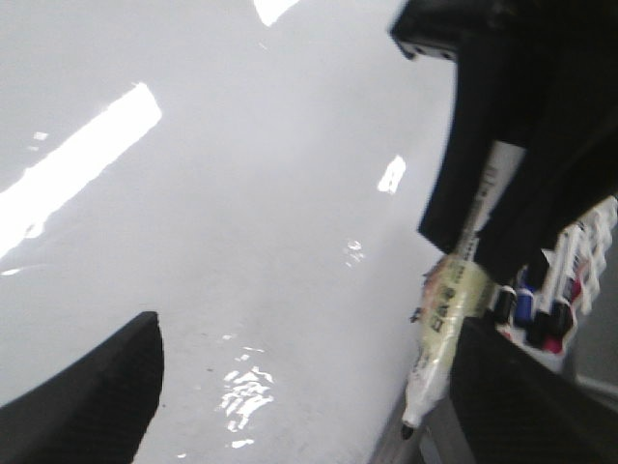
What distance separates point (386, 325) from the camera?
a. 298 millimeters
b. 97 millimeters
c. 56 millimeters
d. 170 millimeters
a.
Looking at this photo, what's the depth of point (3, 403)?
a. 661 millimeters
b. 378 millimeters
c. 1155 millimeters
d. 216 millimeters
d.
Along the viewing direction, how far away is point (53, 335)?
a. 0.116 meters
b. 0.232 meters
b.
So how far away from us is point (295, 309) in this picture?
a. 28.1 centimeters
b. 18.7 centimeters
a.
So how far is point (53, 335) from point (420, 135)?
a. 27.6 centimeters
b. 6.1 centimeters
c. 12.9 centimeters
a.
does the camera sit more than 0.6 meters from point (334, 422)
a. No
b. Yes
a.
